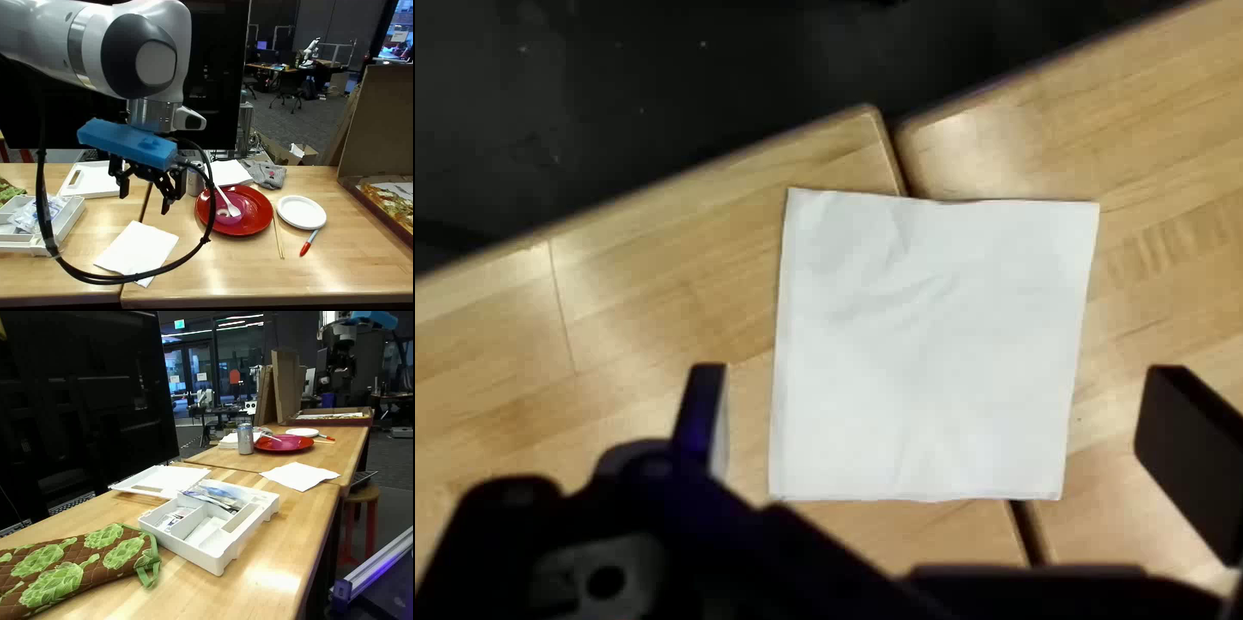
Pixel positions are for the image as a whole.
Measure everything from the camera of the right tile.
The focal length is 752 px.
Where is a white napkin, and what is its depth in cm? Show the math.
Location: (934, 352)
Opposite edges: (775, 344), (1078, 358)
Apparent size = √((1078 − 775)² + (358 − 344)²) = 303 px
Physical size ≈ 16.6 cm
Depth = focal length × physical size / apparent size = 752 × 16.6 / 303 = 41.2 cm
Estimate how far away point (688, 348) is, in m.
0.380
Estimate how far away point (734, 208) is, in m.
0.369
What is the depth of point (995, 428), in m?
0.412
